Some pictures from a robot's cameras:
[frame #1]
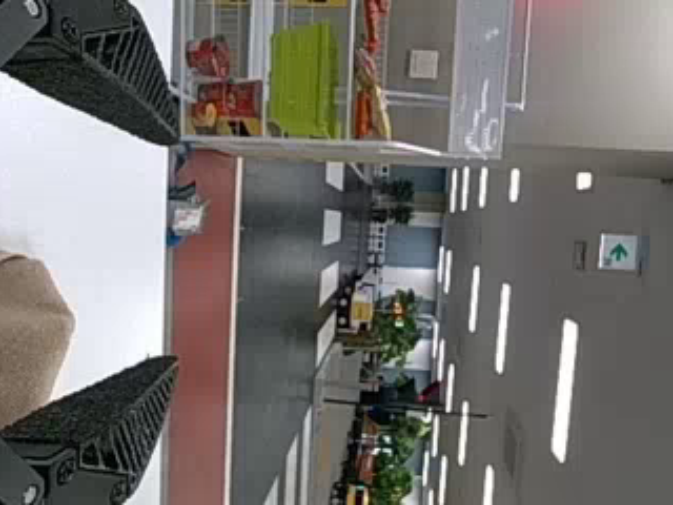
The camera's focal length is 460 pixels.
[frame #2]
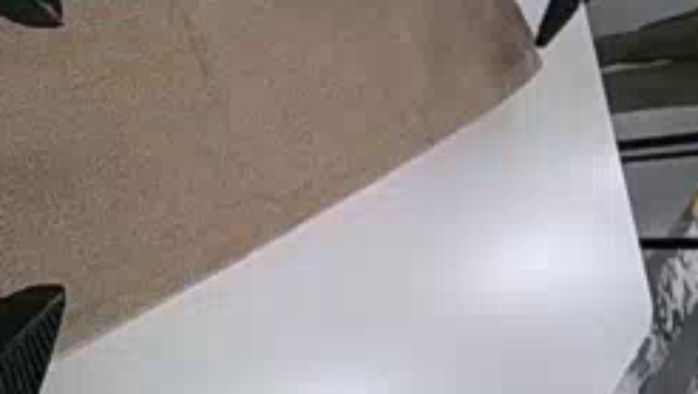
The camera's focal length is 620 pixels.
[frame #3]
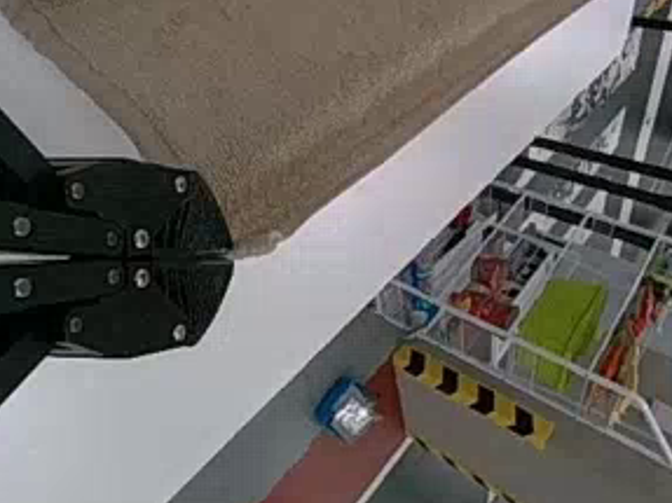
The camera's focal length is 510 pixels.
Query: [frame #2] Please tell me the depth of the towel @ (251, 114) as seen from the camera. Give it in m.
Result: Along the camera's viewing axis, the towel @ (251, 114) is 0.38 metres out.
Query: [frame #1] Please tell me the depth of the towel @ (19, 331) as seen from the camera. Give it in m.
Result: The range from the camera to the towel @ (19, 331) is 0.27 metres.
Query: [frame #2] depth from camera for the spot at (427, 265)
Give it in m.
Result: The picture puts the spot at (427, 265) at a depth of 0.53 metres.
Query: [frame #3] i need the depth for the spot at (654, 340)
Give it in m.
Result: The spot at (654, 340) is at a depth of 2.24 metres.
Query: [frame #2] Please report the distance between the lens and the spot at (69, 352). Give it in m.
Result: The distance between the lens and the spot at (69, 352) is 0.29 metres.
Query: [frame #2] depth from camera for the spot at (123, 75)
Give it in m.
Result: The camera is separated from the spot at (123, 75) by 0.32 metres.
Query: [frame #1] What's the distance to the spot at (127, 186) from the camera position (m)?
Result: The estimated depth of the spot at (127, 186) from the camera is 0.49 metres.
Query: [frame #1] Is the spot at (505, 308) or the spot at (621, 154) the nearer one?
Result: Looking at the spot at (505, 308) and the spot at (621, 154), the camera sits closer to the spot at (621, 154).
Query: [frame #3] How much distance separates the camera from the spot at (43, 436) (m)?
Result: By my estimate, the spot at (43, 436) is 0.34 metres from the camera.
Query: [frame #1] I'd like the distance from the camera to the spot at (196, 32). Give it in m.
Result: The spot at (196, 32) appears at a camera distance of 2.15 metres.
